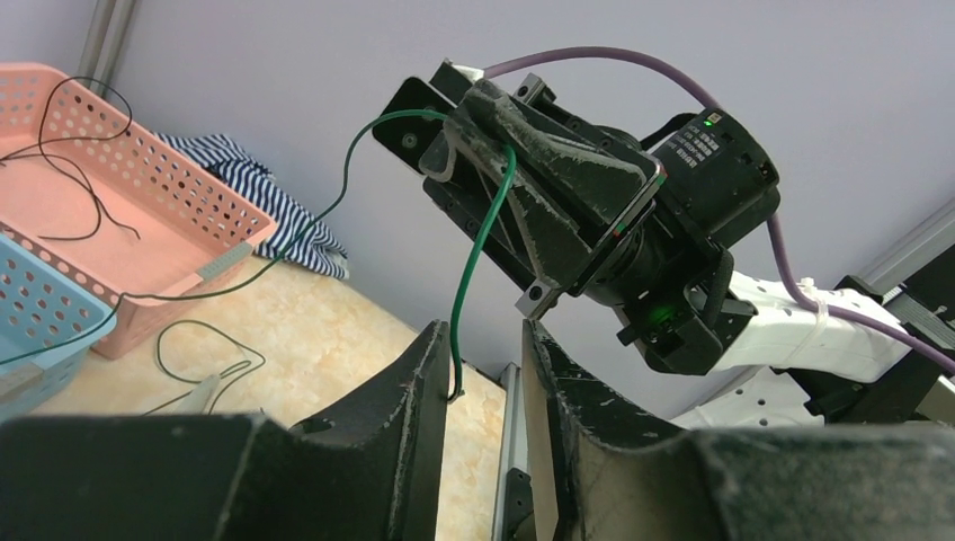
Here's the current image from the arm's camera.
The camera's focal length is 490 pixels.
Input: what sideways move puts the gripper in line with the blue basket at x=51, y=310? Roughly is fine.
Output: left 13 in
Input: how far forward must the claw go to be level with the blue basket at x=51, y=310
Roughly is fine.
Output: roughly 5 in
